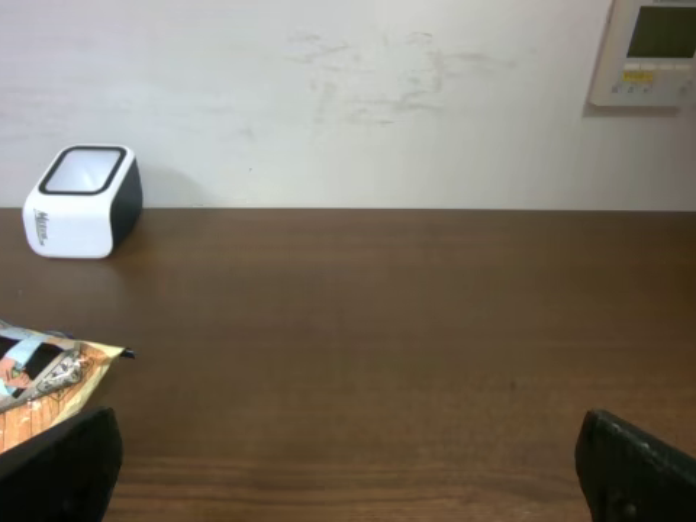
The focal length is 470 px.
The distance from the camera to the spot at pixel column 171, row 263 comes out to 49 centimetres.
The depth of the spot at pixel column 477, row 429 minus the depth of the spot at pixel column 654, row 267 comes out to -20 centimetres.
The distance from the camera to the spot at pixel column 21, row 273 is 47 centimetres.
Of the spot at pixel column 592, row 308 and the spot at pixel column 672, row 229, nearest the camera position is the spot at pixel column 592, row 308.
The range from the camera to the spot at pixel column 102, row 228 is 48 centimetres.
